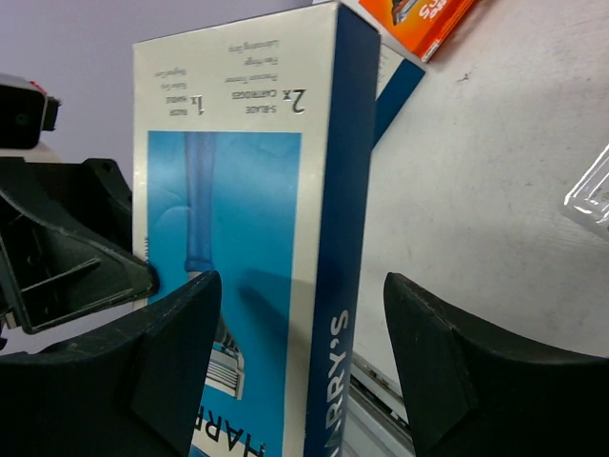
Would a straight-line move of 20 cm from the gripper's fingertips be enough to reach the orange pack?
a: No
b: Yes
a: No
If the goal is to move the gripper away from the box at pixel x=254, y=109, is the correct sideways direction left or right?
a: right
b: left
a: right
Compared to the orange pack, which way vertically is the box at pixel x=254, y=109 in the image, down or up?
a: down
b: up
a: down
